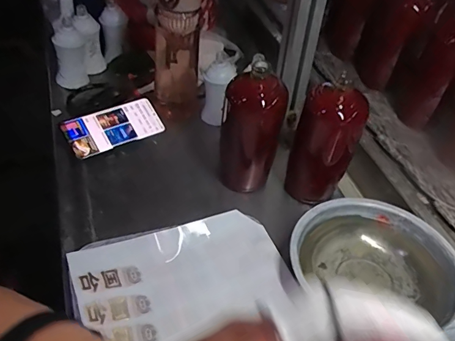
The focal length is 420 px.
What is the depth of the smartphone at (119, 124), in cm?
67.5
